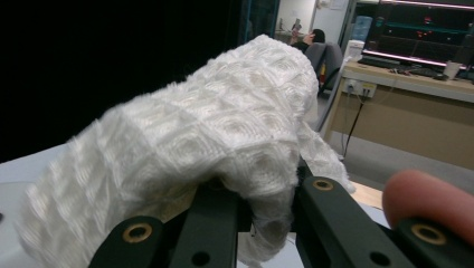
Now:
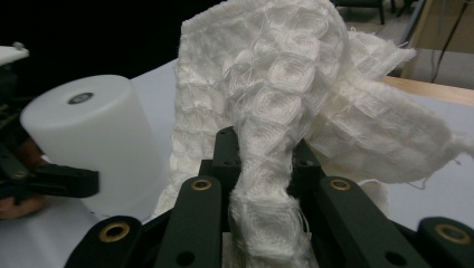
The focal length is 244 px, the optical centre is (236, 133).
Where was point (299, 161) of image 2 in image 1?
moved
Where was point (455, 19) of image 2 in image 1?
[355, 113]
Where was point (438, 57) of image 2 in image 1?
[346, 140]
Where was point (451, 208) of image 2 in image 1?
out of view
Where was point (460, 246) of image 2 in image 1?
on the gripper
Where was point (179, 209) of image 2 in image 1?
on the gripper
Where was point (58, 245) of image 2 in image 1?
out of view
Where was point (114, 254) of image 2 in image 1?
on the gripper
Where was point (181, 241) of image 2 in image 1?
on the gripper
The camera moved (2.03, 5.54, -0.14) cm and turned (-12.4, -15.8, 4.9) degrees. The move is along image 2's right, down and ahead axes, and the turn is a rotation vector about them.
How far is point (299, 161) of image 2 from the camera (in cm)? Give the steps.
Match in image 1: it moved, so can't triangulate
Depth by eye ≈ 7.7 cm
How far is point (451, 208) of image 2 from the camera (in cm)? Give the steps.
Match in image 1: out of view, so can't triangulate
Depth by eye ≈ 20.8 cm
